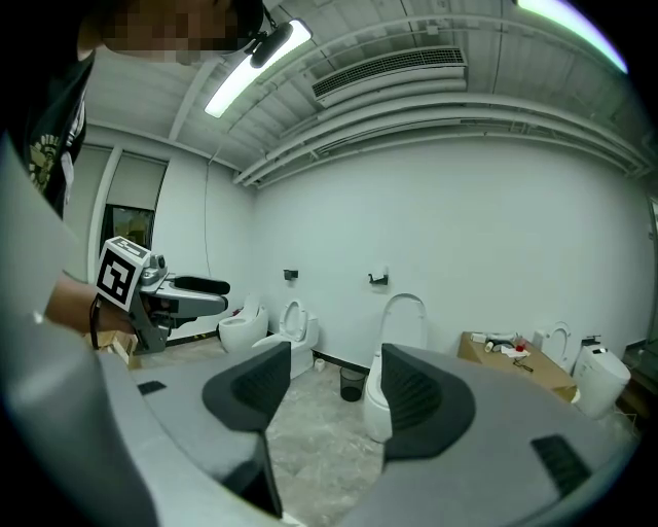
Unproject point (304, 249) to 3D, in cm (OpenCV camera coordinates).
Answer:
(-35.7, -22.9, 195.8)

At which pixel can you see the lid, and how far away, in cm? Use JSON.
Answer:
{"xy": [405, 319], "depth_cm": 116.3}

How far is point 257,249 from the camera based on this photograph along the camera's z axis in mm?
2489

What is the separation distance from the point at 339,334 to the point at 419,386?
5.865 ft

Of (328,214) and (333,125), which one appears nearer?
(333,125)

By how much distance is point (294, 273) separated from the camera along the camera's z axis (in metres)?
2.004

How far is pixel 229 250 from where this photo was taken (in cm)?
227.4

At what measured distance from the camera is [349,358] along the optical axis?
164.2 cm

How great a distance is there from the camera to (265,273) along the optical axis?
236.5 centimetres

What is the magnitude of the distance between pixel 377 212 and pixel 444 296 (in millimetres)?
1020

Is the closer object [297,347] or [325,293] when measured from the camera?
[297,347]

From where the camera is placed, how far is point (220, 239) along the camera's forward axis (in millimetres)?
2124

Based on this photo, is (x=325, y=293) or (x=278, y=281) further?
(x=278, y=281)

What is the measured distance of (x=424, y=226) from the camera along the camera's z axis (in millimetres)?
1275

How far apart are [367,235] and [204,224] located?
2.318 m

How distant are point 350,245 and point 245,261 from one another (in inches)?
76.20

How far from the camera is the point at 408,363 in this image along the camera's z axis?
6.7 cm

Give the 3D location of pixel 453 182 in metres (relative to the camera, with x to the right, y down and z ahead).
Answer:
(1.121, -0.786, 1.116)
